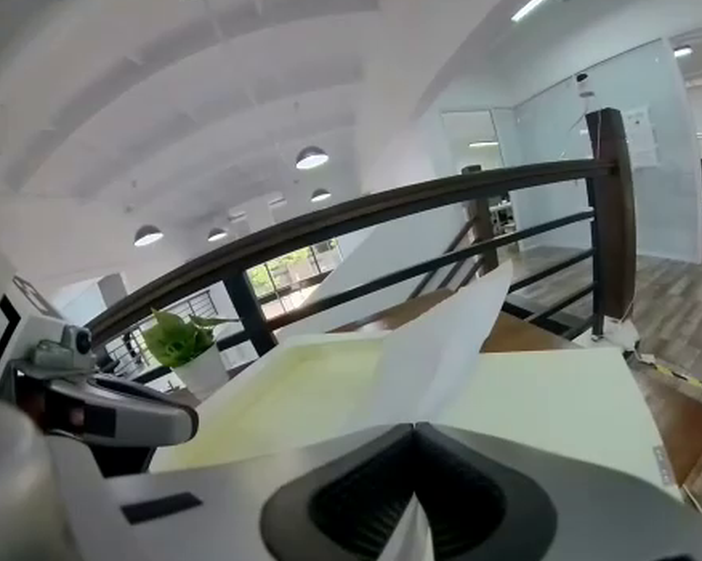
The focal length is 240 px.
Input: Could you estimate how far the spot at x=446, y=108 is from the camera in metres? Tell me briefly.
Output: Around 2.87m.
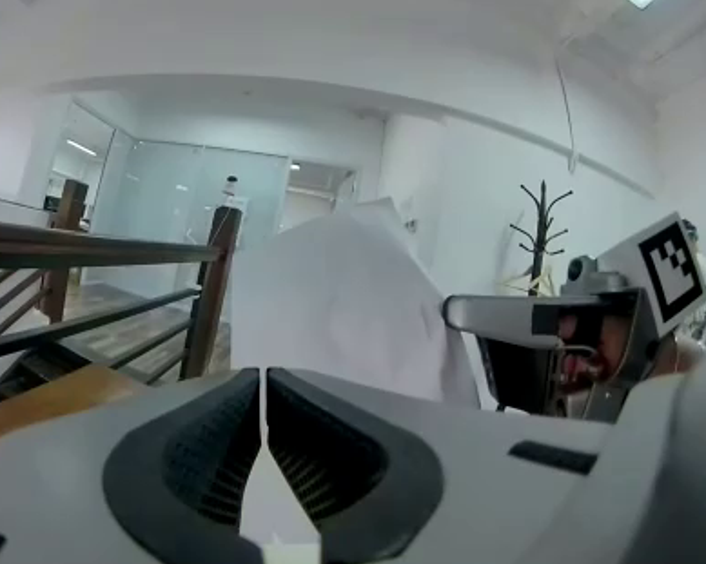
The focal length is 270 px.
Input: Could you estimate how far the spot at x=251, y=28 is from the camera in metres? Tell me briefly.
Output: Around 1.31m.
